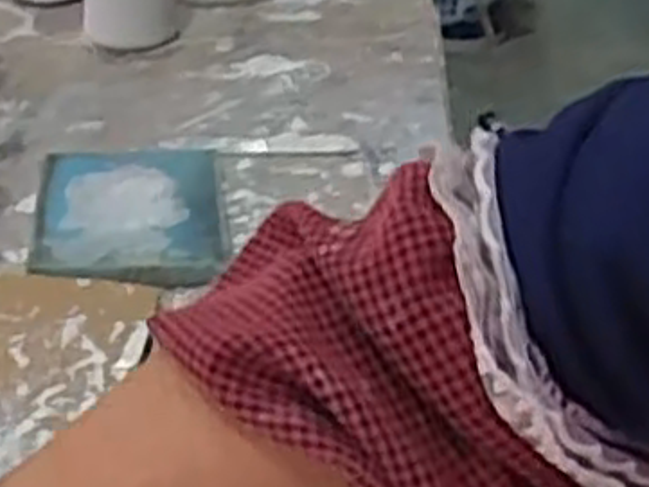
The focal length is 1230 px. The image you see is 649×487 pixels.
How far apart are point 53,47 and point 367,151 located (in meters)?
0.26

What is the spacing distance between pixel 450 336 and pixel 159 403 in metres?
0.07

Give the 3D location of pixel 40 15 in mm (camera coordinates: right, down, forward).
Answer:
(-208, -167, 875)

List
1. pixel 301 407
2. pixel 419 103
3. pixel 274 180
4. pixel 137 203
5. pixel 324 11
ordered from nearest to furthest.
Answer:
pixel 301 407
pixel 137 203
pixel 274 180
pixel 419 103
pixel 324 11

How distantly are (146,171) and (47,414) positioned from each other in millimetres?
195

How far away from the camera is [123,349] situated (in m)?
0.53

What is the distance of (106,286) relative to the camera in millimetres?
569

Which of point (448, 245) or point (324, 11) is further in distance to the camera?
point (324, 11)

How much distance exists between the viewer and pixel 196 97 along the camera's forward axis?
771 mm

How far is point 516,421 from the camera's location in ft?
0.96

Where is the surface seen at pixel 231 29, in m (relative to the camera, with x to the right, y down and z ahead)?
(-0.067, -0.152, 0.863)

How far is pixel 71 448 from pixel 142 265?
0.28 metres

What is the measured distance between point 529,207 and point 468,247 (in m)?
0.02

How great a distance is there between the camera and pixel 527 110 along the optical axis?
2831mm

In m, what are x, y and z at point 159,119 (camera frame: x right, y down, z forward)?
(-0.101, -0.076, 0.740)

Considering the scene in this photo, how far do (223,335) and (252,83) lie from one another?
1.648ft

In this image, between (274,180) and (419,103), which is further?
(419,103)

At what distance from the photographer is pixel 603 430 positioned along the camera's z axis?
0.969 ft

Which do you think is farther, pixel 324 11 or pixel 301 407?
pixel 324 11

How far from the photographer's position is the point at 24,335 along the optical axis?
1.750ft

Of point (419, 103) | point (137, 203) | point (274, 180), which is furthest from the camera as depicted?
point (419, 103)

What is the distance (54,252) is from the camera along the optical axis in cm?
58.8

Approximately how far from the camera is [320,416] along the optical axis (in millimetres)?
299
